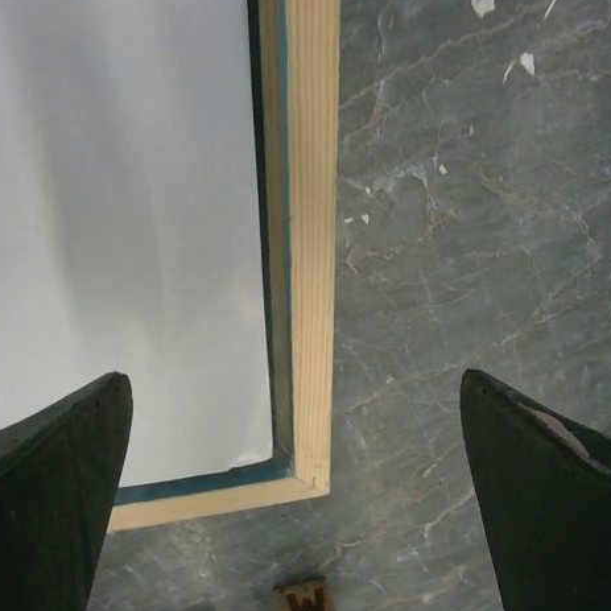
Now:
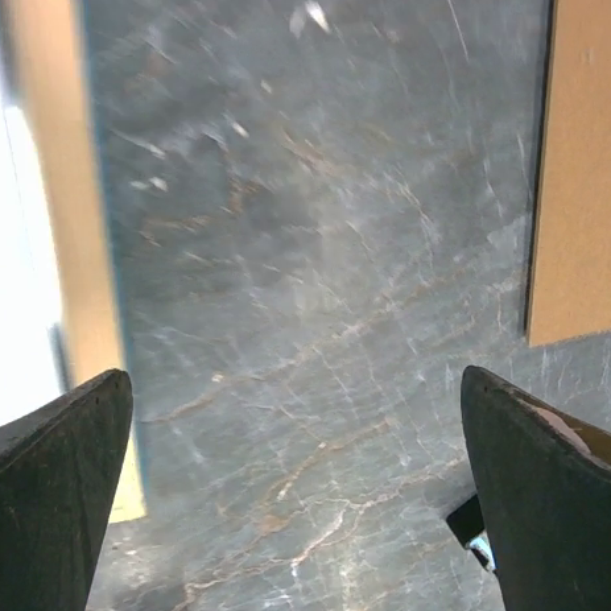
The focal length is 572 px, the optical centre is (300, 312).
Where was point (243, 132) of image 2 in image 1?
[444, 171]
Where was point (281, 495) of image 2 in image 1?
[426, 473]
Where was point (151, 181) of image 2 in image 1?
[361, 217]
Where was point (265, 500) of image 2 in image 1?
[412, 478]
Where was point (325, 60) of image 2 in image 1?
[528, 103]
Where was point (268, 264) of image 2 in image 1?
[448, 285]
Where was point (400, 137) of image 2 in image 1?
[582, 171]
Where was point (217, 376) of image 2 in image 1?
[389, 379]
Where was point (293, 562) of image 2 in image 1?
[426, 526]
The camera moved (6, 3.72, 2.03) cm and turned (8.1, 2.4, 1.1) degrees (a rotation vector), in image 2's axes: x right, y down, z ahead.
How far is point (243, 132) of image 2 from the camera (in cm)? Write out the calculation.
In image 1: (444, 171)
Lens distortion: small
Corrected for the turn = (444, 171) rotated by (-8.1, -2.4, -1.1) degrees = (414, 253)
Shift in x = 414 - 243 = 171 px
Pixels from centre = 414 - 300 = 114 px
Depth = (focal length * move right - pixels from centre * move ahead) / shift = (572 * 6 - 114 * 2.03) / 171 = (3432 - 231.42) / 171 = 3200.58 / 171 = 18.7 cm
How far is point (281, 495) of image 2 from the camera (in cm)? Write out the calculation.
In image 1: (426, 473)
Lens distortion: small
Corrected for the turn = (426, 473) rotated by (-8.1, -2.4, -1.1) degrees = (411, 560)
Shift in x = 411 - 281 = 130 px
Pixels from centre = 411 - 300 = 111 px
Depth = (focal length * move right - pixels from centre * move ahead) / shift = (572 * 6 - 111 * 2.03) / 130 = (3432 - 225.33) / 130 = 3206.67 / 130 = 24.7 cm
